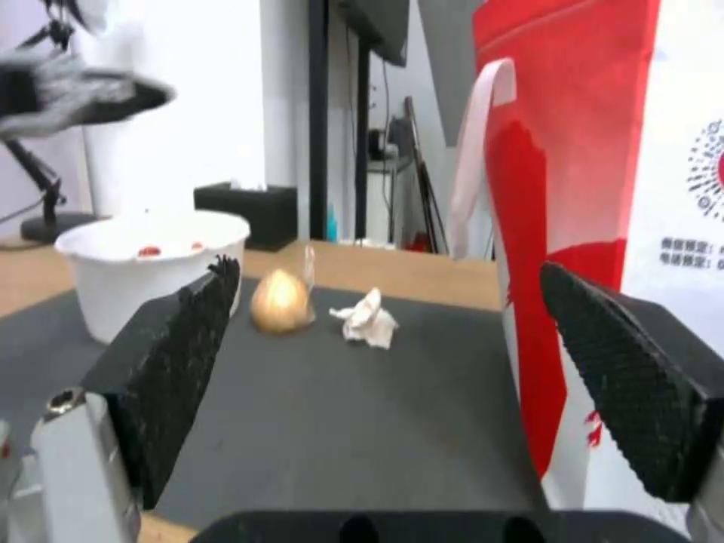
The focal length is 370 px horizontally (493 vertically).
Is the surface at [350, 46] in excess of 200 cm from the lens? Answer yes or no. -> No
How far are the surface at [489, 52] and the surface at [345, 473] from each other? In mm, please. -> Approximately 280 mm
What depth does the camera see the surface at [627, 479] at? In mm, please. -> Approximately 230 mm
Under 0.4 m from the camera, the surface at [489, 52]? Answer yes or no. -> Yes
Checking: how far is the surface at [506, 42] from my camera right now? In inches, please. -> Approximately 10.7 in
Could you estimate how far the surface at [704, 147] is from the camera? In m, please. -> Approximately 0.196 m
